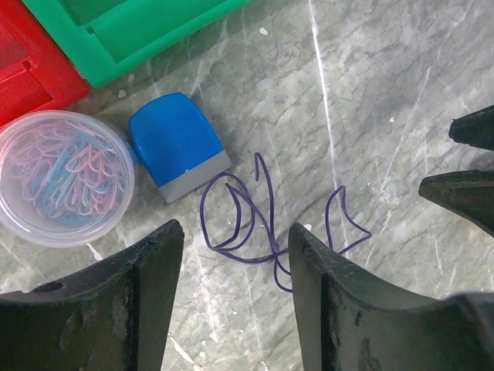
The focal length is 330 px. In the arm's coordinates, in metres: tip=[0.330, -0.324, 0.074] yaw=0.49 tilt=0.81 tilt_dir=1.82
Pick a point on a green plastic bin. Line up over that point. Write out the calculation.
Green plastic bin: at (109, 34)
Spot straight below the gripper: (214, 203)
Error right in the image ≈ -0.052 m
Error up in the image ≈ 0.085 m
Image right, in the arm's axes = (cos(yaw), sin(yaw)) = (cos(0.49), sin(0.49)) = (0.882, 0.471)
Image up, in the arm's axes = (-sin(yaw), cos(yaw)) = (-0.471, 0.882)
Move = error right × image right + error up × image up = -0.052 × (0.882, 0.471) + 0.085 × (-0.471, 0.882) = (-0.086, 0.050) m
New position = tip + move = (0.330, -0.324) + (-0.086, 0.050) = (0.244, -0.274) m
Length of the move = √((-0.086)² + 0.050²) = 0.099 m
Lined up before the move (within 0.02 m)? 0.099 ≥ 0.02, so no
